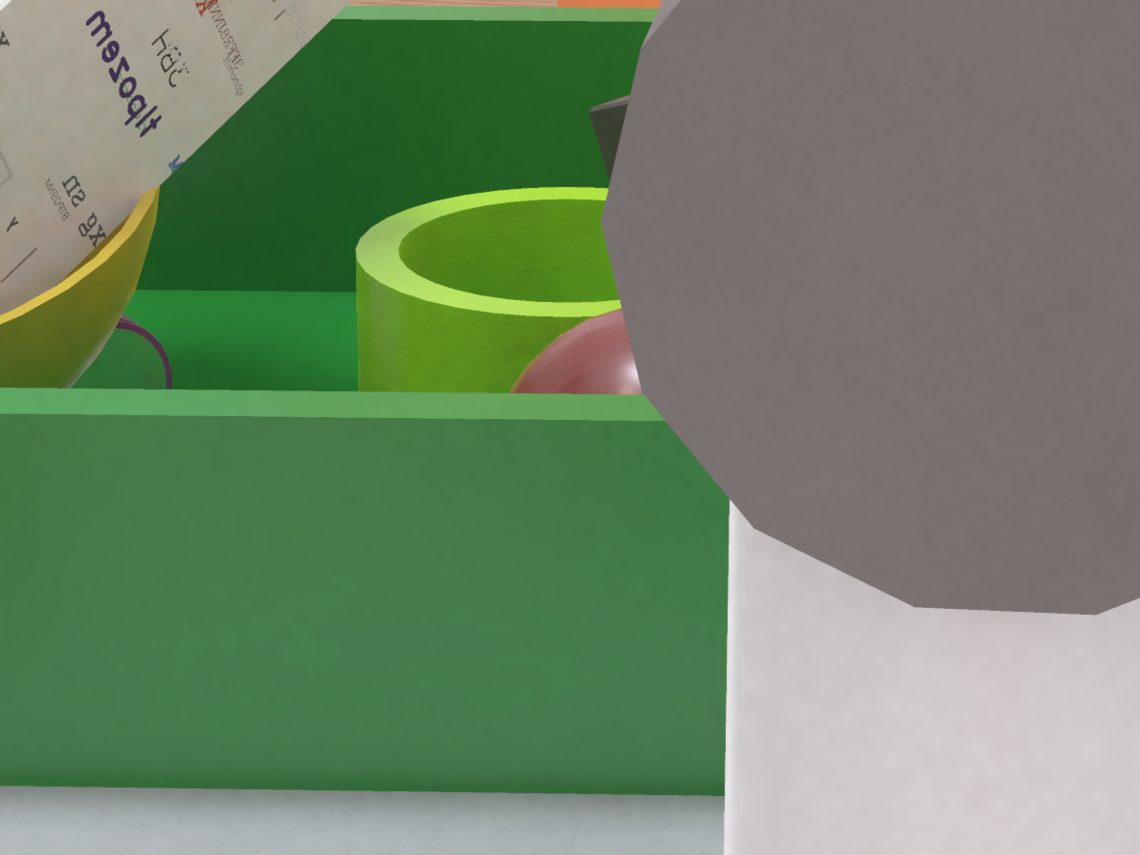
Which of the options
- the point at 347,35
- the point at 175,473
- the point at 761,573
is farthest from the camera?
the point at 347,35

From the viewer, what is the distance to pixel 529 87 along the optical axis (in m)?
0.985

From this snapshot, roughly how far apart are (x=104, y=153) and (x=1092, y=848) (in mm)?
398

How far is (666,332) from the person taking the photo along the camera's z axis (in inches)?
17.36

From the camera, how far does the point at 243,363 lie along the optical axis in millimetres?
954

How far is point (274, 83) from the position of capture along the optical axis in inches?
38.82

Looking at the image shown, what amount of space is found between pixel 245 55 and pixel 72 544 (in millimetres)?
160

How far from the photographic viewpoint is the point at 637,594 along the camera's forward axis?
721mm

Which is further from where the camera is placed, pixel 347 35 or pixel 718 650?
pixel 347 35

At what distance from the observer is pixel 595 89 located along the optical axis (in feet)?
3.229

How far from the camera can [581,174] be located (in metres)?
0.992

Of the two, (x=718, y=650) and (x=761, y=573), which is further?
(x=718, y=650)

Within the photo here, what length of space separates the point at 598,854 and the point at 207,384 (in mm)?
260

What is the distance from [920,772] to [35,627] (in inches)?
11.47

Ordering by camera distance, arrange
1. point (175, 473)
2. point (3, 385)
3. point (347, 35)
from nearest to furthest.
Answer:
point (175, 473) → point (3, 385) → point (347, 35)

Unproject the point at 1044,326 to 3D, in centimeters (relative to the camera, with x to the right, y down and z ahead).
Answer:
(5.3, -1.1, 43.5)

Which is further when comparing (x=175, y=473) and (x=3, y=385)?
(x=3, y=385)

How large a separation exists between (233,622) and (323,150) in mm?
286

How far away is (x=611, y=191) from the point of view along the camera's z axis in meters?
0.436

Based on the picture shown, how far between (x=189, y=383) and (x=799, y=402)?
512 millimetres

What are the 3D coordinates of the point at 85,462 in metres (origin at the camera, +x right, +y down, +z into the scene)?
(-0.089, 0.006, 0.716)

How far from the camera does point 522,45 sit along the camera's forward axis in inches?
38.61

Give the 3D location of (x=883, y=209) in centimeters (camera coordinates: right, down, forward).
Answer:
(3.5, -2.4, 43.2)
